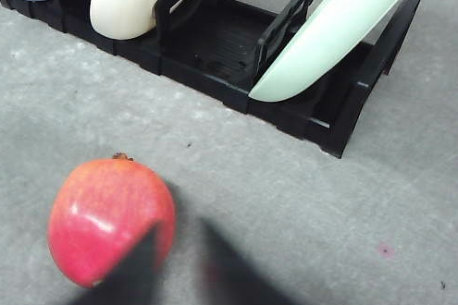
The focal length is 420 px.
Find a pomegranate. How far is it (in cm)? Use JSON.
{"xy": [111, 201], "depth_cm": 23.7}
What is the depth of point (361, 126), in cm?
34.2
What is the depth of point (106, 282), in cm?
8.8
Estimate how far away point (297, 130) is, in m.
0.333
